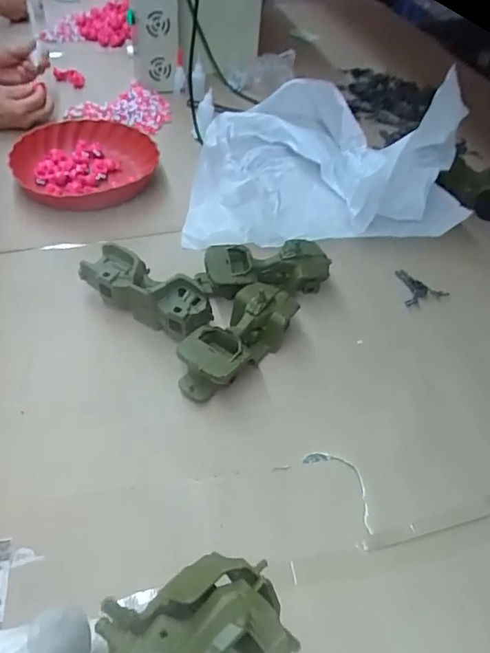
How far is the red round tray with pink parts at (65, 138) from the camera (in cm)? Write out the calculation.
Opposite edges: (8, 165), (158, 165)
Real span ~ 26.3 cm
Span in the image = 158 - 8 = 150 px
Focal length ~ 520 px
Distance = focal length * real span / span in the image = 520 * 26.3 / 150 = 91.2 cm
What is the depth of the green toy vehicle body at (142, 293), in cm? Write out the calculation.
Opposite edges: (81, 261), (207, 323)
Real span ~ 18.7 cm
Span in the image = sqrt((207 - 81)**2 + (323 - 261)**2) = 140 px
Distance = focal length * real span / span in the image = 520 * 18.7 / 140 = 69.5 cm
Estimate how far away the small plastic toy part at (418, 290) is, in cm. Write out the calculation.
Opposite edges: (405, 306), (448, 293)
Real span ~ 6.8 cm
Span in the image = sqrt((448 - 405)**2 + (306 - 293)**2) = 45 px
Distance = focal length * real span / span in the image = 520 * 6.8 / 45 = 78.6 cm
